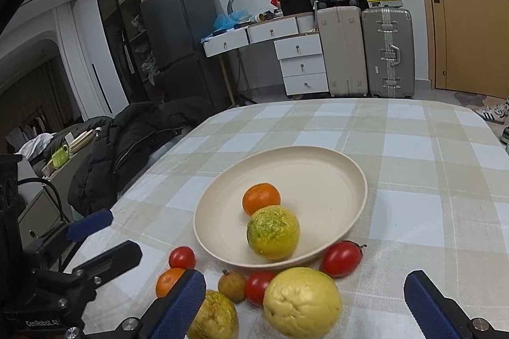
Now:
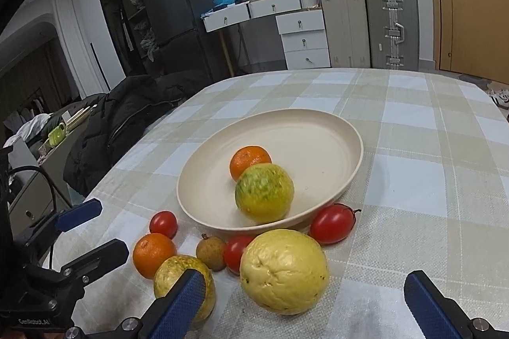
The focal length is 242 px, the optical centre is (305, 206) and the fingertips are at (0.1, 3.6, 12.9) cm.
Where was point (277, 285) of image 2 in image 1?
[300, 317]
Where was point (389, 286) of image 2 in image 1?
[394, 312]
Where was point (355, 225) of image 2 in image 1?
[362, 259]
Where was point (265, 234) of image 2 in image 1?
[285, 272]
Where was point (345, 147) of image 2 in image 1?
[350, 184]
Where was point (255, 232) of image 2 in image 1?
[273, 269]
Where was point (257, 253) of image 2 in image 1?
[280, 290]
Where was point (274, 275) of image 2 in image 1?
[296, 309]
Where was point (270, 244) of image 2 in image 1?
[292, 282]
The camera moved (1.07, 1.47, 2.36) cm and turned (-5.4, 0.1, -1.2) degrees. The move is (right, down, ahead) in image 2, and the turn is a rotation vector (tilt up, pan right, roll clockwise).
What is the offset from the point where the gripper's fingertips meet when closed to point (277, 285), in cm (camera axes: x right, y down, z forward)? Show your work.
Match in image 1: (300, 317)
Lens distortion: small
Without the rotation = (300, 317) rotated by (5.4, -0.1, 1.2) degrees = (298, 290)
Disparity in x = 298 − 277 = 21 px
Pixels from centre = 298 − 305 = -7 px
Depth = (focal length × move right − pixels from centre × move ahead) / disparity = (242 × 1.07 − (-7) × 2.36) / 21 = (258.94 − (-16.52)) / 21 = 275.46 / 21 = 13.1 cm
Right of the camera = (x − centre x) × depth / focal length = (277 − 305) × 13.1 / 242 = -1.5 cm
Down from the camera = (y − centre y) × depth / focal length = (285 − 206) × 13.1 / 242 = 4.3 cm
From the fingertips = (right, down, depth) − fingertips = (-1.5, 4.3, 13.1) − (0.1, 3.6, 12.9) = (-1.6, 0.7, 0.2) cm
Would the fingertips close on that exact spot? yes
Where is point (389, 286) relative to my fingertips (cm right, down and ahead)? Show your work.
Match in image 1: (394, 312)
Lens distortion: too large to triangulate
Depth by eye ≈ 17.4 cm
Right of the camera ≈ 6.6 cm
Down from the camera ≈ 6.3 cm
From the fingertips = (right, down, depth) − fingertips = (6.6, 6.3, 17.4) − (0.1, 3.6, 12.9) = (6.5, 2.7, 4.5) cm
Would the fingertips close on that exact spot? no
